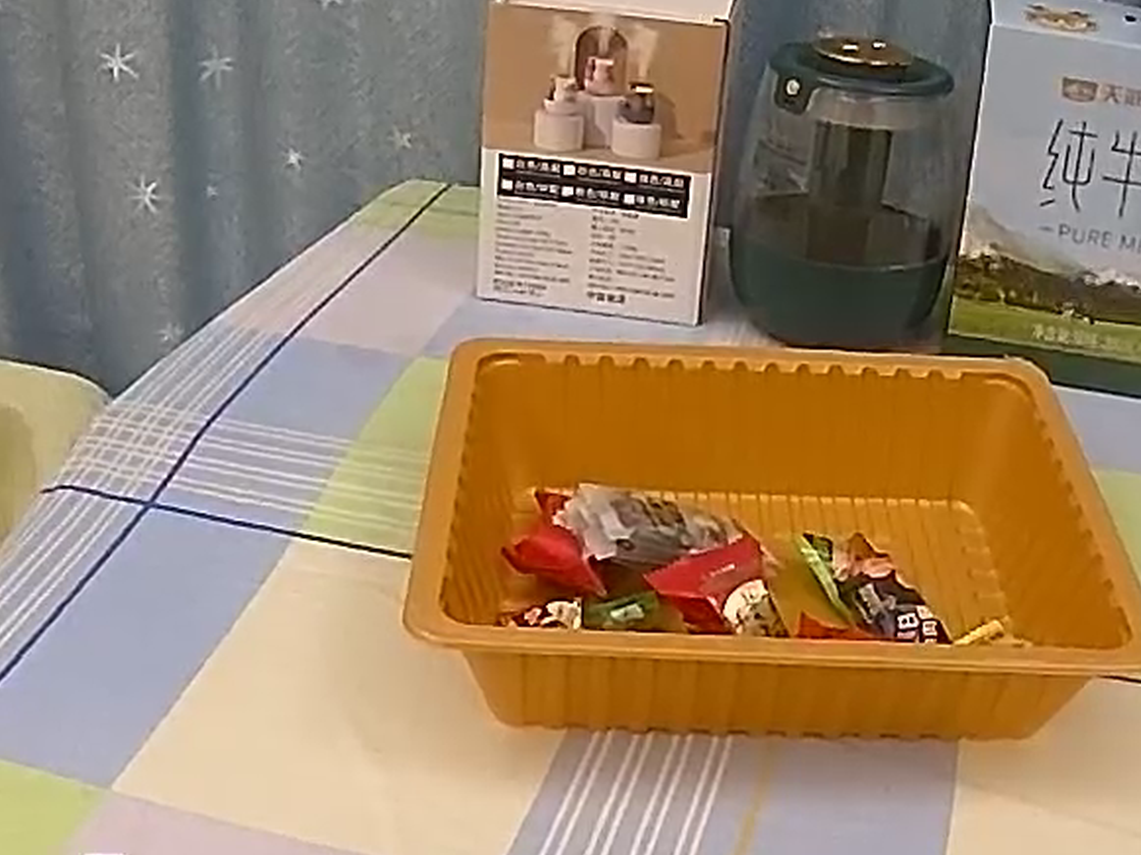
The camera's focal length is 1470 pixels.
<question>Next, the distance between the wrapped snacks at (747, 582) and the white box at (609, 160). Reply in plain English.</question>
<answer>The direct distance between the wrapped snacks and the white box works out to 339 mm.</answer>
<question>I'm about to grab the orange tray. How wide is it? Reply in plain English.</question>
<answer>For the orange tray, the width is 277 mm.</answer>
